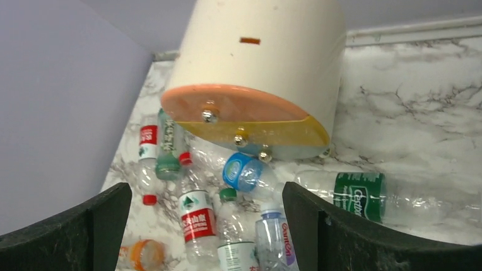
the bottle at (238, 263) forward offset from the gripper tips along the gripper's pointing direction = 56 mm
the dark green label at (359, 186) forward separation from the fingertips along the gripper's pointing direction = 108 mm
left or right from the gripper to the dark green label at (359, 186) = Right
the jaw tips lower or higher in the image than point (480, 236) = Higher
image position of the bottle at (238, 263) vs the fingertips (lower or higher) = Lower
